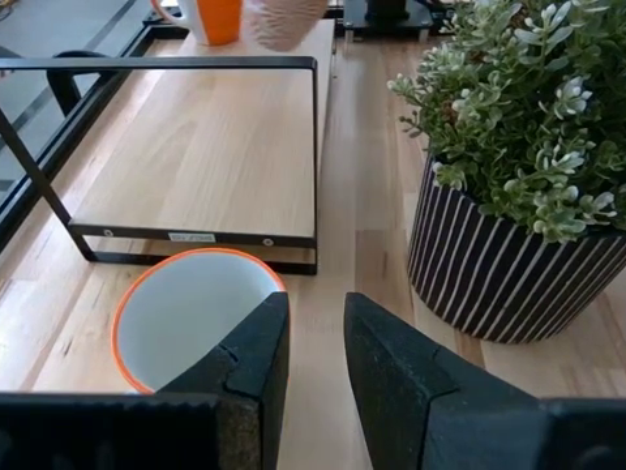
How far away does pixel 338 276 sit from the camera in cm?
34.7

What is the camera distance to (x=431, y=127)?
236 mm

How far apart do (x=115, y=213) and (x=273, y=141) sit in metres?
0.156

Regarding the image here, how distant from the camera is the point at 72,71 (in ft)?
0.762

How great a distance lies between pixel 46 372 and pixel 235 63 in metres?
0.252

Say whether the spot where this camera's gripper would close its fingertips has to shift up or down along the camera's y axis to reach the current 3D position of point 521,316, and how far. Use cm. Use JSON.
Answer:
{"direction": "down", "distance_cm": 3.2}

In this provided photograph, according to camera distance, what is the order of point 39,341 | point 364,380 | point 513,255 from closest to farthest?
point 364,380
point 513,255
point 39,341

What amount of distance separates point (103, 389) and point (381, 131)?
0.374 metres

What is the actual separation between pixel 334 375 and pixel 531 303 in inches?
5.21

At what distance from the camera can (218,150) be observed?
0.389m

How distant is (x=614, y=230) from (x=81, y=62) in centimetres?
29.4

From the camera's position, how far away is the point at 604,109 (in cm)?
18.9

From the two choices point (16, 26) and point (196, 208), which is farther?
point (16, 26)

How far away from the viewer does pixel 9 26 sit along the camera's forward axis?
305.5cm

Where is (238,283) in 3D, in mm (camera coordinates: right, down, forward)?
(-42, 27, 235)

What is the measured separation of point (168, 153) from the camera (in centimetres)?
38.9

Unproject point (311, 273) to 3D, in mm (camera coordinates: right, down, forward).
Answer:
(-2, 31, 346)

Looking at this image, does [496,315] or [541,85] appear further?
[496,315]

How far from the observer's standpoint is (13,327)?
0.315 metres

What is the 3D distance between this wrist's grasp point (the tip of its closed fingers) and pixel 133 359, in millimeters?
133

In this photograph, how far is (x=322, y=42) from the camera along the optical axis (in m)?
0.544

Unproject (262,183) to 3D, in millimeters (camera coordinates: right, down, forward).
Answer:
(-43, -44, 358)

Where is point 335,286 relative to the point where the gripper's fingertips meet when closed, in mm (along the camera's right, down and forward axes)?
(15, 21, 230)

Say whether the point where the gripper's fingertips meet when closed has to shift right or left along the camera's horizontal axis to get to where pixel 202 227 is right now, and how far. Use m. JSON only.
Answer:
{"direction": "left", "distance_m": 0.088}

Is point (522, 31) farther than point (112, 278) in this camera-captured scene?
No

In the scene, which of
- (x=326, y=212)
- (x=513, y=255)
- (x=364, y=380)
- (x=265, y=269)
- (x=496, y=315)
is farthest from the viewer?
(x=326, y=212)

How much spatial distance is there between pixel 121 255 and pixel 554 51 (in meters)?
0.331
